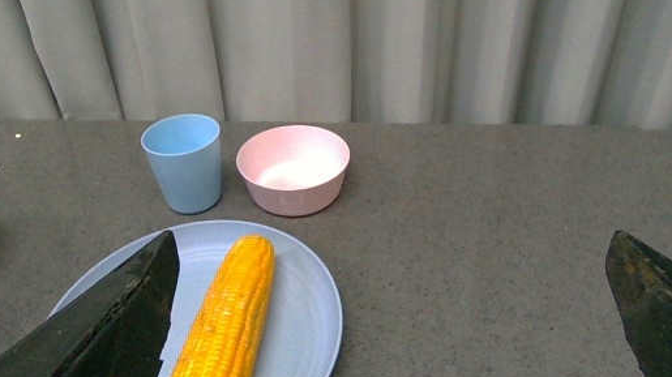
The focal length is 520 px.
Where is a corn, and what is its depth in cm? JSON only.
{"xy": [215, 363], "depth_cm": 33.5}
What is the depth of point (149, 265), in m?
0.09
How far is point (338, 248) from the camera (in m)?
0.49
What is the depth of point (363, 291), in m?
0.45
